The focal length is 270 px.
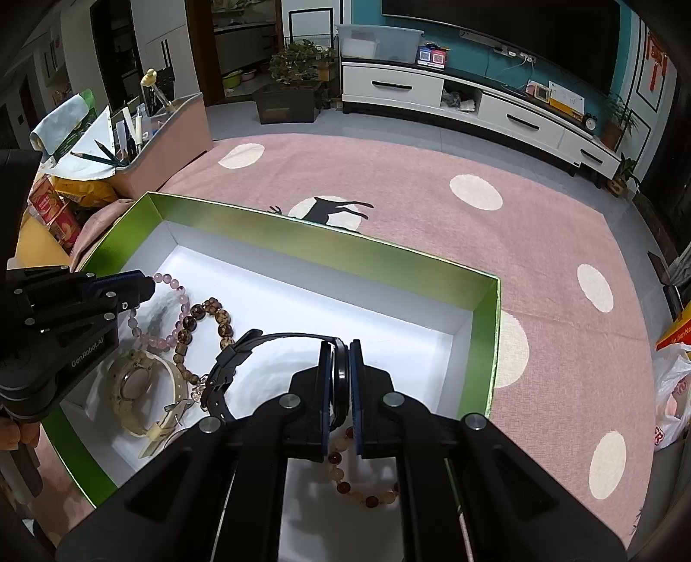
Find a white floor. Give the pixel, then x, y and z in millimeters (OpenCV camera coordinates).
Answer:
[288, 308], at (-40, 21, 197)

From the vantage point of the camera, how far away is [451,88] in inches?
47.92

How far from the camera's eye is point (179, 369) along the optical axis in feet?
0.519

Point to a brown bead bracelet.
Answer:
(216, 314)

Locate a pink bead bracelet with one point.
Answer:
(184,298)

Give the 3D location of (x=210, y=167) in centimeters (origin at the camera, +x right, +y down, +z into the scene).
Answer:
(-19.1, -16.5, 33.0)

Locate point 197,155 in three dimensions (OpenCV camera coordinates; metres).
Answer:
(-0.237, -0.205, 0.355)

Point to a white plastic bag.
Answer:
[674,389]

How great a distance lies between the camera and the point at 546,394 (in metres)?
0.149

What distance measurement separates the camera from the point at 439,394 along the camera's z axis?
15.8cm

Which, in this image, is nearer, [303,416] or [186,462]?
[186,462]

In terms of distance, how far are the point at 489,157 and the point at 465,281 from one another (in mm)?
1509

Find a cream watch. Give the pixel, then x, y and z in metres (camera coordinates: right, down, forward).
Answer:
(138,389), at (-0.150, 0.081, 0.141)

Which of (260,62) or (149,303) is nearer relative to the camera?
(149,303)

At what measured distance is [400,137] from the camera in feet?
4.236

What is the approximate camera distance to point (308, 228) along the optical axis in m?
0.149

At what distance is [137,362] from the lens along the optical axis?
0.137m

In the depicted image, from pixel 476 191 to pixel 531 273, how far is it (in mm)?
129

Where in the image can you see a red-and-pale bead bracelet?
(358, 496)

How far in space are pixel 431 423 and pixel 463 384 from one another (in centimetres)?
7.6

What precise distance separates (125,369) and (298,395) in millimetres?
143

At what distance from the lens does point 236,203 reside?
0.918 ft

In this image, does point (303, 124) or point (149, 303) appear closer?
point (149, 303)
